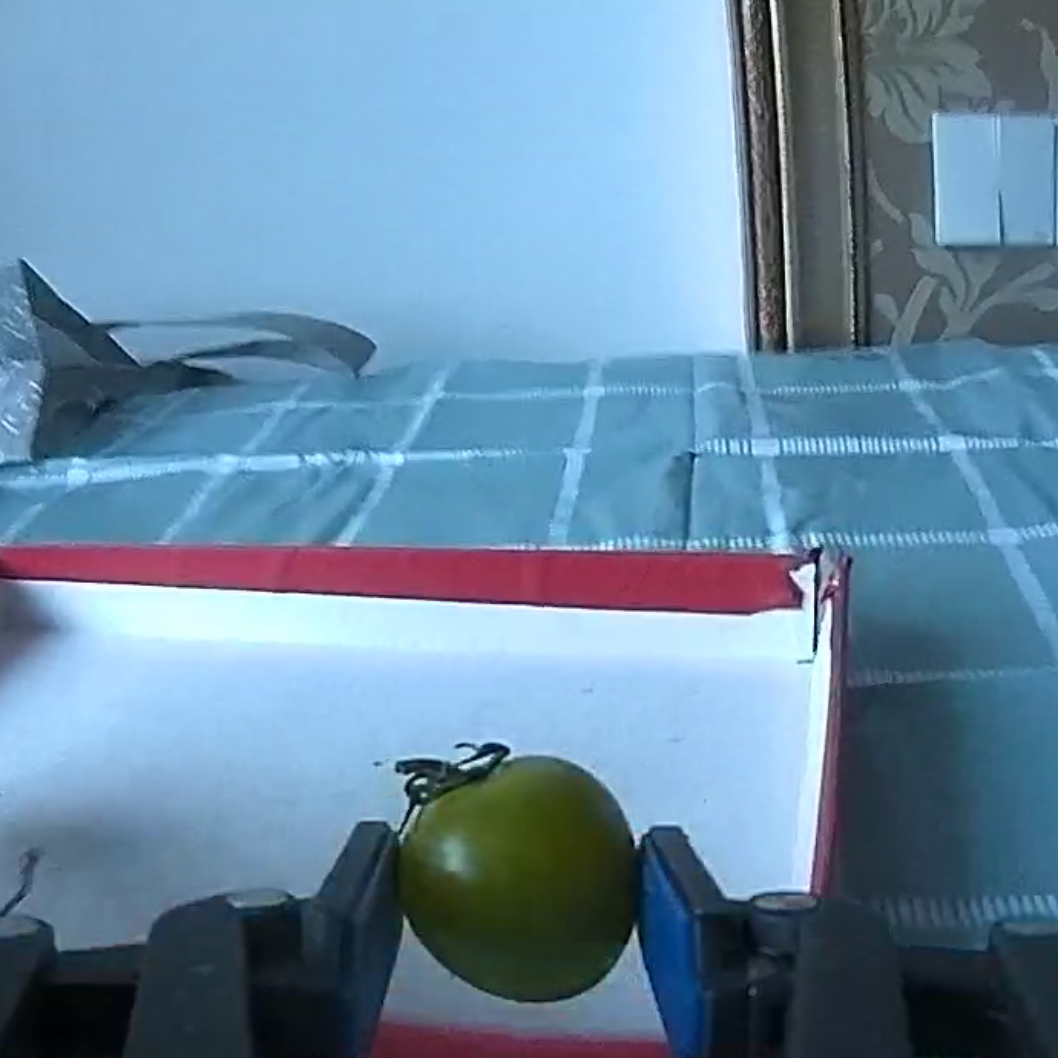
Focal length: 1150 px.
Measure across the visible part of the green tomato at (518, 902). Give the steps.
Actual span ≈ 3.0 cm
Edges: (513, 754), (523, 1003)
Apparent span = √((523 - 513)² + (1003 - 754)²) = 249 px
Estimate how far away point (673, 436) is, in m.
0.57
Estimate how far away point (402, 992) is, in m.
0.23
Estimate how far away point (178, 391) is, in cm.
73.0
